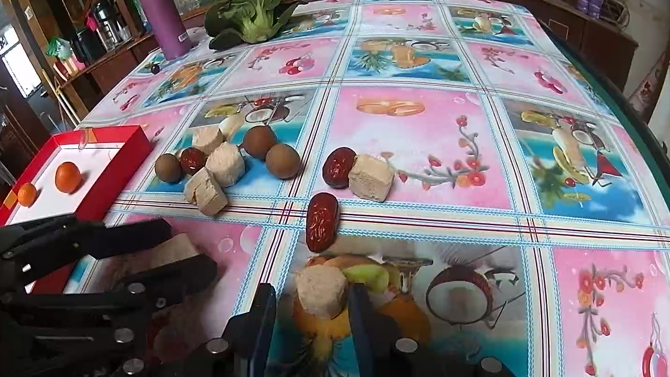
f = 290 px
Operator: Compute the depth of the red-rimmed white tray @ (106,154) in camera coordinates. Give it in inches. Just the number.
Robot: 10.3
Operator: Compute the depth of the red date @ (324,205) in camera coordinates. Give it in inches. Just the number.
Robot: 5.8
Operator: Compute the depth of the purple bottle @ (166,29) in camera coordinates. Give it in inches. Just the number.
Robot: 16.0
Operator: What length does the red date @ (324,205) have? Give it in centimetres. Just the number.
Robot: 3.1
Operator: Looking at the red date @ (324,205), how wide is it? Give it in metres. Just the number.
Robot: 0.016
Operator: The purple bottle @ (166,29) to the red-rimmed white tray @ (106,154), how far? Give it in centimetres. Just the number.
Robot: 32.3
